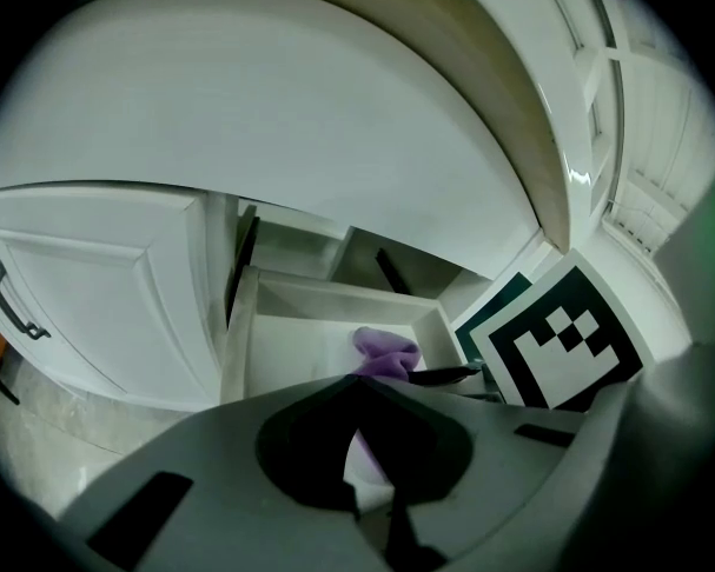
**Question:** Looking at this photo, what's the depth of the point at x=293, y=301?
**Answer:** Around 0.165m

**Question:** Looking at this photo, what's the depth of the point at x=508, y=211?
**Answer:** Around 0.118m

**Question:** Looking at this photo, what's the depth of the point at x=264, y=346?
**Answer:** Around 0.153m

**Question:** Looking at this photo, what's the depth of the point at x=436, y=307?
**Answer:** Around 0.240m

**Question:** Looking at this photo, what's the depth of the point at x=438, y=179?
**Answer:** Around 0.086m

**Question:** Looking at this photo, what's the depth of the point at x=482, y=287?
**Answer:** Around 0.211m

